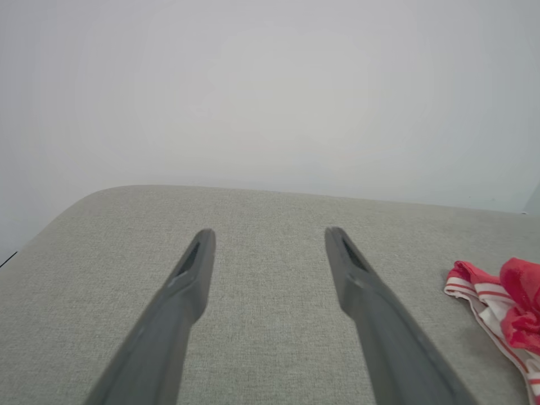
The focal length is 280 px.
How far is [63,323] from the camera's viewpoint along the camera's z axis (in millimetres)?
222

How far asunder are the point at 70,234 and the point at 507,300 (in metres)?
0.458

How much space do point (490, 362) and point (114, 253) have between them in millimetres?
359

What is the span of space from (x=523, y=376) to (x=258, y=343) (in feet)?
0.686

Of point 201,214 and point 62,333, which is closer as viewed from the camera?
point 62,333

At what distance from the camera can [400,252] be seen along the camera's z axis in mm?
310

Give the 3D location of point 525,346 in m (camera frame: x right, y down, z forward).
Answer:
(0.191, 0.108, 0.198)

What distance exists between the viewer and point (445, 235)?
343mm

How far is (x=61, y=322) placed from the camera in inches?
8.77

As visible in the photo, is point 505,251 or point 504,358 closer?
point 504,358

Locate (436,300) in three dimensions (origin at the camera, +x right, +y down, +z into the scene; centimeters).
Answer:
(15.7, 9.3, 25.9)

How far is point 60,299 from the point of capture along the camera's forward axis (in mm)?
241

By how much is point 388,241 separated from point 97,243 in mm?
334

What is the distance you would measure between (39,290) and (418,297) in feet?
1.164

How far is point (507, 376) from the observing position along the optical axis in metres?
0.206

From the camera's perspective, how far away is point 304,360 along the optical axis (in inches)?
8.29

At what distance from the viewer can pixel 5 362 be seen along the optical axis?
0.633 feet

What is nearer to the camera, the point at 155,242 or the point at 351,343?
the point at 351,343

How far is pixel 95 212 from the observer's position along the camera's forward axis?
1.172 ft

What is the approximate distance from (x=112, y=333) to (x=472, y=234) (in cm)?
41.3

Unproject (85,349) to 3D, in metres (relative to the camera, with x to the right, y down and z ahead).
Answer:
(-0.141, 0.112, 0.206)
